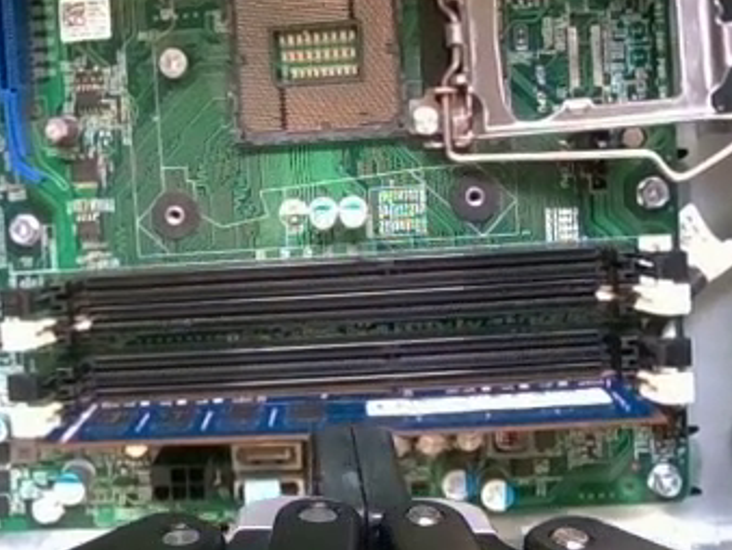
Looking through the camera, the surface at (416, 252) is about 215 mm away.
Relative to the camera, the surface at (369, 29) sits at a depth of 207 mm.
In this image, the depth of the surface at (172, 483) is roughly 212 mm.
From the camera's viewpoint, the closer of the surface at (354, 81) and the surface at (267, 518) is the surface at (267, 518).
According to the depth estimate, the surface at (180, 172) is 212 mm from the camera.
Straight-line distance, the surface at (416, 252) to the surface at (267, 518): 101 mm.
